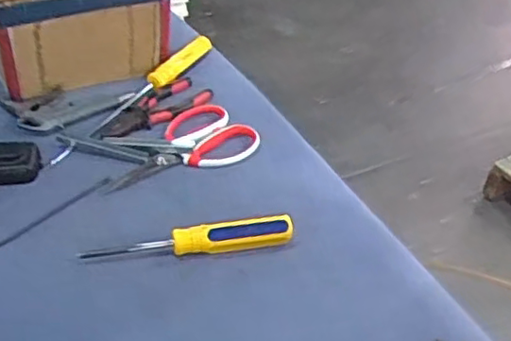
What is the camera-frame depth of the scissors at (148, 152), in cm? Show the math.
Edge pixels: (59, 137), (260, 142)
Physical span across the view ≈ 22.2 cm
Span in the image = sqrt((260 - 59)^2 + (142 - 137)^2) = 201 px
Focal length ≈ 630 px
Depth = focal length * physical span / span in the image = 630 * 22.2 / 201 = 69.6 cm
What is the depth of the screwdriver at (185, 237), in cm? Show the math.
Edge pixels: (78, 256), (293, 228)
Physical span across the view ≈ 20.0 cm
Span in the image = sqrt((293 - 78)^2 + (256 - 228)^2) = 217 px
Depth = focal length * physical span / span in the image = 630 * 20.0 / 217 = 58.1 cm
